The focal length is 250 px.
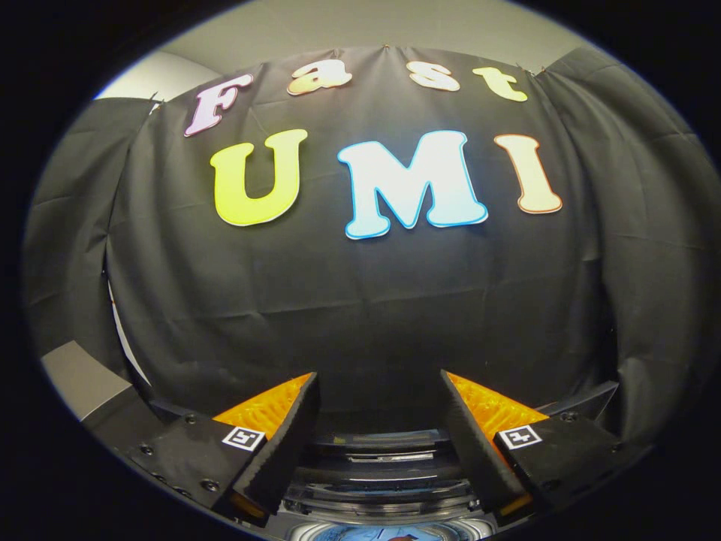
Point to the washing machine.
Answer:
[377,469]

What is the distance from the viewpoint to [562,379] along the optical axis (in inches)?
21.00

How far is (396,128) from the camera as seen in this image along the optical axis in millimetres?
563

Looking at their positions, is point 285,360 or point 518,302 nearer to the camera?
point 518,302

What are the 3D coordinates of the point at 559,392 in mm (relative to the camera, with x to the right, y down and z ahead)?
(679, 484, 537)

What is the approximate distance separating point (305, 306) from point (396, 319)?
9.08 inches

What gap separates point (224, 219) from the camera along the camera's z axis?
0.614 meters

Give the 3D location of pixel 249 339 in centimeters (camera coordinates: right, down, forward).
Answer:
(-31.6, 21.6, 62.0)

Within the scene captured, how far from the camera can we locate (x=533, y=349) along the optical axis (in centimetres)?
54.3

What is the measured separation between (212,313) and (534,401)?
1065mm

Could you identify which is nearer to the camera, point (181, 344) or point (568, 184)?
point (568, 184)

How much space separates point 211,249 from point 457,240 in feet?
2.170

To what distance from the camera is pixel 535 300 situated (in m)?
0.534

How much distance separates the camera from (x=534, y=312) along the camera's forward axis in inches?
21.15

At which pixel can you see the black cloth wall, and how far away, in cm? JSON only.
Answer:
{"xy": [377, 300], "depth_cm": 58.6}

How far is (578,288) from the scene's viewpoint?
51.0 cm

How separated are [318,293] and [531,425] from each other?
572mm

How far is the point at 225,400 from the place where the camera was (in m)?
0.619
